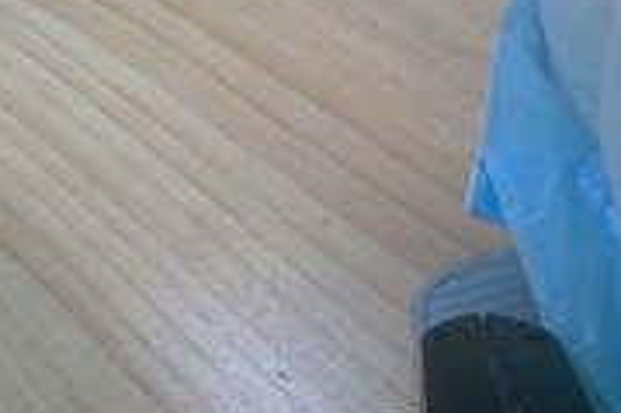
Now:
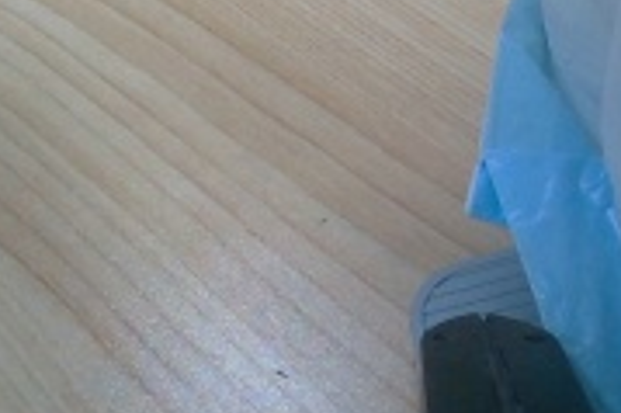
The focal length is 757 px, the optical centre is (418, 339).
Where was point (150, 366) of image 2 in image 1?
[153, 368]
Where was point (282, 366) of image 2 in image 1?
[283, 366]
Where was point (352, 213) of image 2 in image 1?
[353, 214]
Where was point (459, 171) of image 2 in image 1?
[460, 171]
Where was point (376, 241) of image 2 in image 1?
[377, 241]
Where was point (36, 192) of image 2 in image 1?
[40, 197]
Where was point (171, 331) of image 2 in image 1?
[173, 333]
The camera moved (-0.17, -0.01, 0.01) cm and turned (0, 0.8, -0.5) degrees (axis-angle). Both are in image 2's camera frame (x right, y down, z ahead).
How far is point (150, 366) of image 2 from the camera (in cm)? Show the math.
Match in image 1: (153, 368)
Lens distortion: small
Corrected for the turn = (153, 368) rotated by (0, -0.8, 0.5) degrees = (141, 366)
Shift in x = 141 - 150 = -9 px, too small to triangulate
Estimated depth: about 13.1 cm
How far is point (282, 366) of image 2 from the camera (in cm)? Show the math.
Match in image 1: (283, 366)
Lens distortion: small
Corrected for the turn = (283, 366) rotated by (0, -0.8, 0.5) degrees = (272, 365)
Shift in x = 272 - 282 = -10 px
Pixels from centre = 272 - 418 = -146 px
Depth = (focal length * move right - pixels from centre * move ahead) / shift = (757 * (-0.17) - (-146) * 0.01) / (-10) = (-128.69 - (-1.46)) / (-10) = -127.23 / (-10) = 12.7 cm
